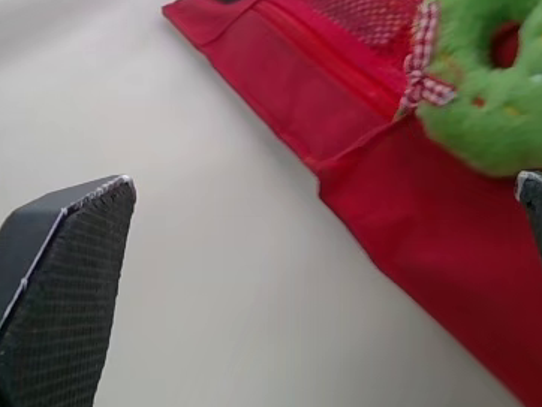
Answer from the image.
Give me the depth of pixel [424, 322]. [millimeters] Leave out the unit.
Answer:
184
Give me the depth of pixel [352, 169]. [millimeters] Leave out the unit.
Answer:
215
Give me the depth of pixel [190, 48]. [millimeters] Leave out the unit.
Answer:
305
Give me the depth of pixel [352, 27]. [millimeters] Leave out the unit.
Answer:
265
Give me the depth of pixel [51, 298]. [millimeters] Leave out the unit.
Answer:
68
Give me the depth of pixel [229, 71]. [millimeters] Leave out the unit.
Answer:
281
